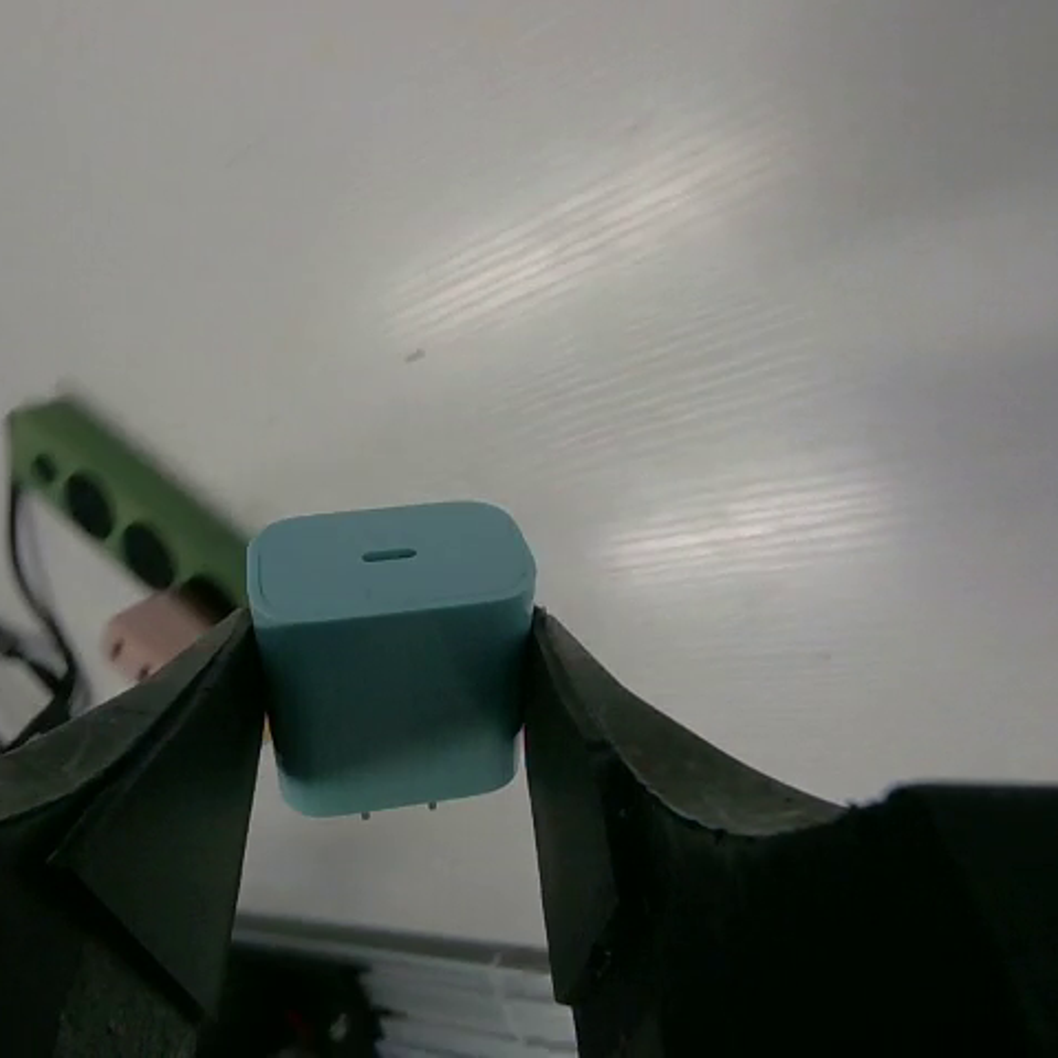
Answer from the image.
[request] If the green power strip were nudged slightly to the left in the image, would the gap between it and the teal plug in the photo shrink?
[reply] No.
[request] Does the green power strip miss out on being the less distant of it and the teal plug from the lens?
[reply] Yes.
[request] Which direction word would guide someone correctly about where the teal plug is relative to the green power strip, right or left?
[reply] Right.
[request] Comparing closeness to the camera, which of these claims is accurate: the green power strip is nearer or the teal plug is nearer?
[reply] The teal plug is nearer.
